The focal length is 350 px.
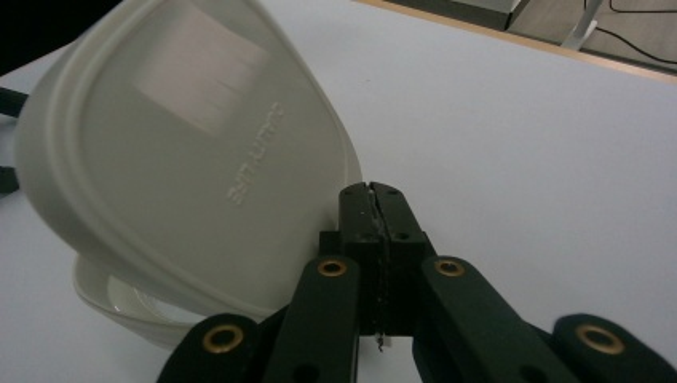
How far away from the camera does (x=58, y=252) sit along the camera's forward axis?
24.1 centimetres

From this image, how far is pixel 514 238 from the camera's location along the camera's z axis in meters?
0.221

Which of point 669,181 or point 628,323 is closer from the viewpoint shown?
point 628,323

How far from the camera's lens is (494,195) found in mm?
242

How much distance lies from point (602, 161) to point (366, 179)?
0.173 m

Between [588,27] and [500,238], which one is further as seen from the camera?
[588,27]

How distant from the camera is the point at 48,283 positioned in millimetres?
228

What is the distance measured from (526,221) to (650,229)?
0.074m

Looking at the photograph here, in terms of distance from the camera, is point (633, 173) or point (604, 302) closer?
point (604, 302)

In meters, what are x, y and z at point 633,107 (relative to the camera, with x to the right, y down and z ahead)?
(0.243, -0.070, 0.282)

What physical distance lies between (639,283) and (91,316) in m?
0.326

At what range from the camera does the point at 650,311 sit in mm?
188

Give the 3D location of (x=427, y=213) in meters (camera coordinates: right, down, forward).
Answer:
(0.062, 0.014, 0.238)

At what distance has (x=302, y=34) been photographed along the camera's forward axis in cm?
39.2

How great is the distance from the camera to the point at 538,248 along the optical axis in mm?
215

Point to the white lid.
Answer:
(182, 144)

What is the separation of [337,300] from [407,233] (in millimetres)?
30

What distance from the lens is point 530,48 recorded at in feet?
1.123
